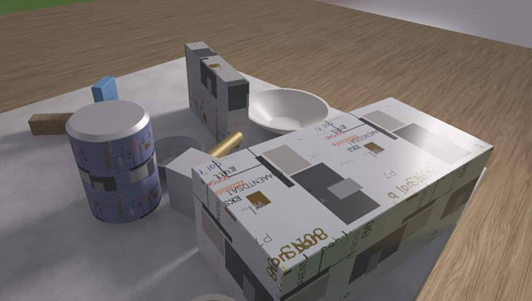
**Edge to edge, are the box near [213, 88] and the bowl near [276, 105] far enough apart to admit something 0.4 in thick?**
Yes

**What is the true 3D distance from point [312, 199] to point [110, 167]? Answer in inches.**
About 7.3 in

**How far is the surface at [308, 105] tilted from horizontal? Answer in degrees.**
About 40 degrees

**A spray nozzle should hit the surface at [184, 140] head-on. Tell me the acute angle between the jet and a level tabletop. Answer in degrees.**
About 19 degrees

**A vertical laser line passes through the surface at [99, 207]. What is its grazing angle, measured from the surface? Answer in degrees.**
About 0 degrees

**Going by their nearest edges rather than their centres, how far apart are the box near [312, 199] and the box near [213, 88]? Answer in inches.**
About 4.4 in

